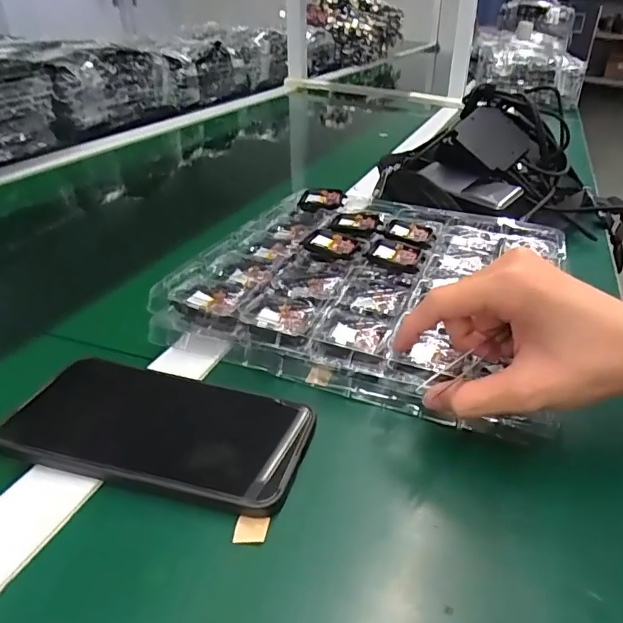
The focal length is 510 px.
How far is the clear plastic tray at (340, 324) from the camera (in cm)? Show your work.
Edges: (150, 337), (554, 415)
Physical size: about 35.0 cm
Size in the image = sqrt((554 - 150)^2 + (415 - 337)^2) = 411 px
Depth = focal length * physical size / size in the image = 510 * 35.0 / 411 = 43.4 cm
